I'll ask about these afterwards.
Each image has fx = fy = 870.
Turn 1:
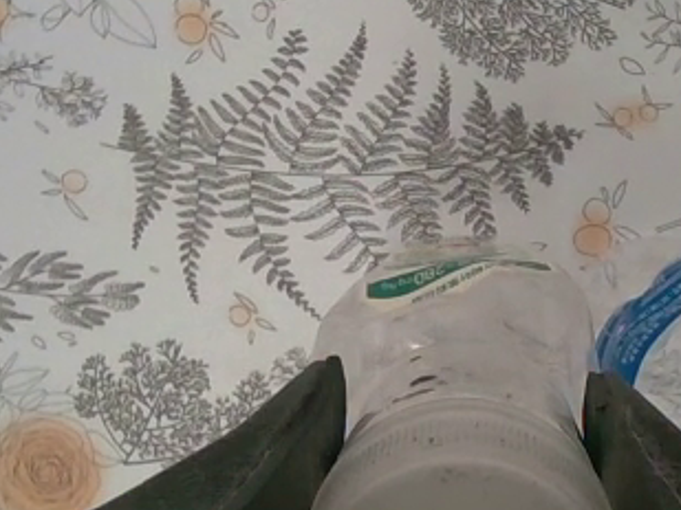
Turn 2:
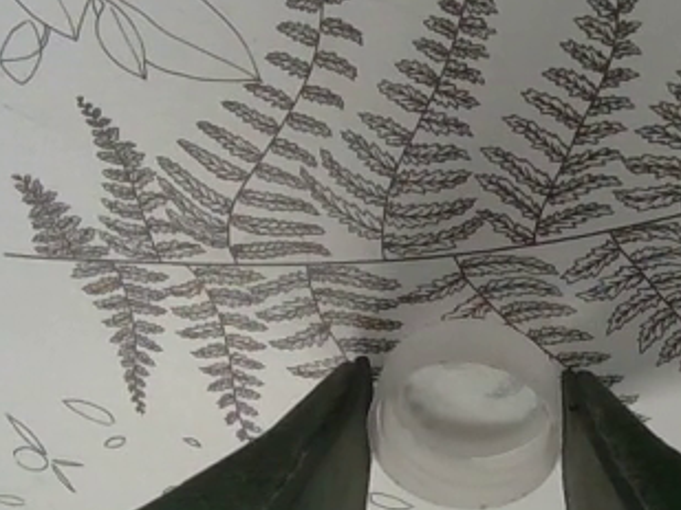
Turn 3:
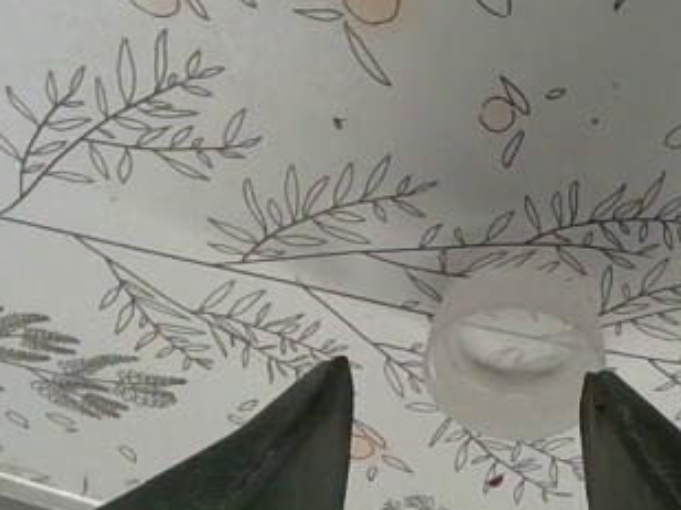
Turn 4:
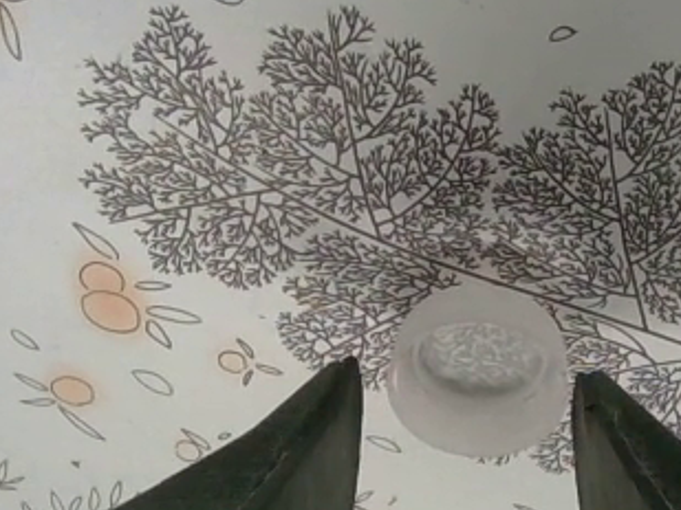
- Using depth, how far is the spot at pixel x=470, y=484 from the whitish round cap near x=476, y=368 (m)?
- approximately 0.038 m
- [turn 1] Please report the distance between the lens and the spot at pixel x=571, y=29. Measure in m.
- approximately 0.290 m
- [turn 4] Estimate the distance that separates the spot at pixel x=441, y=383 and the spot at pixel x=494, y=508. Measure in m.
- approximately 0.045 m
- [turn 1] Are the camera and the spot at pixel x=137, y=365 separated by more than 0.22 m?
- yes
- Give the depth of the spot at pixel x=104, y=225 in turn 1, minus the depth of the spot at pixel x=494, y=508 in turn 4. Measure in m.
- 0.131 m
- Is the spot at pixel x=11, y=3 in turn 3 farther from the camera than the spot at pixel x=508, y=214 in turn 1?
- no
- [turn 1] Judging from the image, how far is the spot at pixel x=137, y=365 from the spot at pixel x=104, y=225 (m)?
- approximately 0.051 m
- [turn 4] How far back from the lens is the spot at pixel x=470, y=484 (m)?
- approximately 0.183 m
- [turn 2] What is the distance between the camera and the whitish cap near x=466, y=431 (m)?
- approximately 0.154 m
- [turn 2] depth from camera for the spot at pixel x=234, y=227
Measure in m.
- approximately 0.145 m
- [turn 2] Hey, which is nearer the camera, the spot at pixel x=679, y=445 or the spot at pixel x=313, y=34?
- the spot at pixel x=313, y=34
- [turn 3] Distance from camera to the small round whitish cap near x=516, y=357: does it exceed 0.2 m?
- no
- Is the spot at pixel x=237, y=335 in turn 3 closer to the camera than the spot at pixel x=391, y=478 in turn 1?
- no
